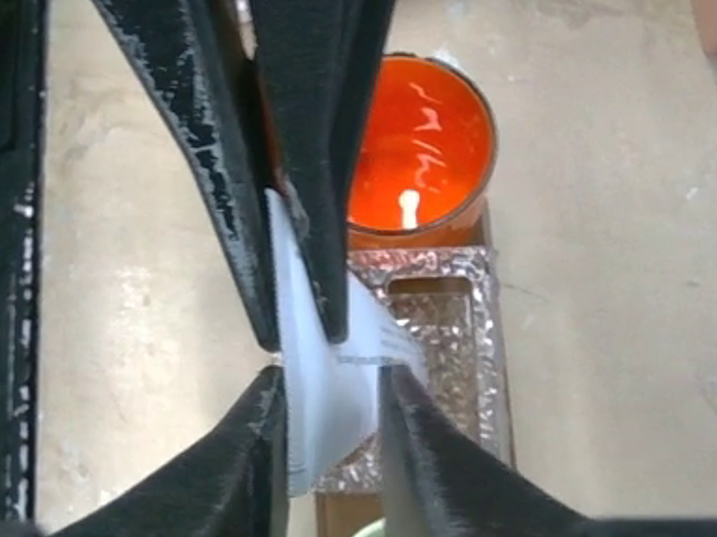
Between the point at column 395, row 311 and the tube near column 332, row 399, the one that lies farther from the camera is the point at column 395, row 311.
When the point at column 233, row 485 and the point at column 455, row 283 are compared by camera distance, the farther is the point at column 455, row 283.
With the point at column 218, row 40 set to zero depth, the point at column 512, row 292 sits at 326 mm.
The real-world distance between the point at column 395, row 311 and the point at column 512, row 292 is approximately 129 mm.
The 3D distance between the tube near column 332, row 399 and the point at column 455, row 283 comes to 204 mm.
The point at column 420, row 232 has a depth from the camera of 347 mm.
